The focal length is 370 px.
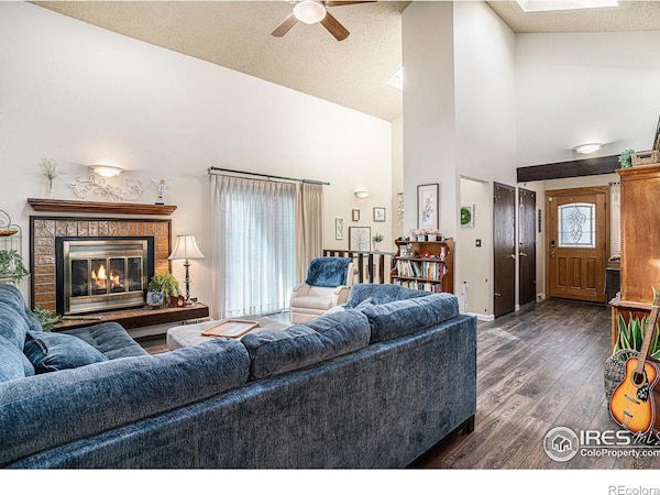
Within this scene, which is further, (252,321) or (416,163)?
(416,163)

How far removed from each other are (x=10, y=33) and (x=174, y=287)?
3.21 m

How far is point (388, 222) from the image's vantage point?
25.9 ft

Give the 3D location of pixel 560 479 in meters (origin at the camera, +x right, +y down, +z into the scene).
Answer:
(0.93, 0.93, 1.48)

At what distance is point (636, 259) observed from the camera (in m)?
2.83

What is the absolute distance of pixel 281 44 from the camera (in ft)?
16.7

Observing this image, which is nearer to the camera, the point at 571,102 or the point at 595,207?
the point at 571,102

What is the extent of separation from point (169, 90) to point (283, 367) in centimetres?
479

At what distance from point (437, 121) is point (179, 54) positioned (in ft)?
11.8

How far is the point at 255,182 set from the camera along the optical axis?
5.71m

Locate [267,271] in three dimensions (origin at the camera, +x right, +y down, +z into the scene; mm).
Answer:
(-1013, 385, 5928)

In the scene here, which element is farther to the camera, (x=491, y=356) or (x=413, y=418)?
(x=491, y=356)

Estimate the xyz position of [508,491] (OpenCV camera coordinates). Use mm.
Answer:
(679, 927, 1395)

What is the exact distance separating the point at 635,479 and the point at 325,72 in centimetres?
589

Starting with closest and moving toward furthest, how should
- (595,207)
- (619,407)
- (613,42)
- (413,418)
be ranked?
(413,418) < (619,407) < (613,42) < (595,207)

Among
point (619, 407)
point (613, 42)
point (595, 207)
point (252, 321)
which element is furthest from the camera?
point (595, 207)

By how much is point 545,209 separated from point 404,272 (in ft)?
12.7

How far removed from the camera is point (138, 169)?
4.64 m

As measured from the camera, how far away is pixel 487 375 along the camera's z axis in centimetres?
319

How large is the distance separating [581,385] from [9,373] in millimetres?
3644

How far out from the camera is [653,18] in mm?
4455

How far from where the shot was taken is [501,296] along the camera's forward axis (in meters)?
5.44

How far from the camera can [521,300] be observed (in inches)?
239
